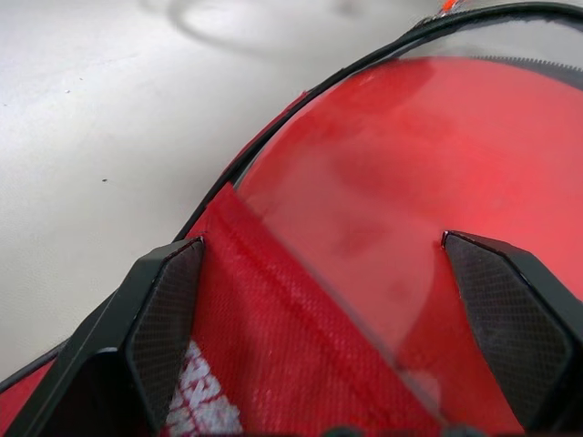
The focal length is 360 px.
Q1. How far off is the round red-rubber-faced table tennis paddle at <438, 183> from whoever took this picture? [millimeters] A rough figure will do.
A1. 111

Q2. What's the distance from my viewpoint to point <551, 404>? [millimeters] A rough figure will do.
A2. 62

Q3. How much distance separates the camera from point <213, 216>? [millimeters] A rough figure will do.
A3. 110

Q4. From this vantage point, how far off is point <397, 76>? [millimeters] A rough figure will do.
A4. 135

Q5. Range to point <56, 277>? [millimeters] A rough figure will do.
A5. 115

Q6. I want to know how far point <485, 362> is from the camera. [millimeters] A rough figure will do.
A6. 82

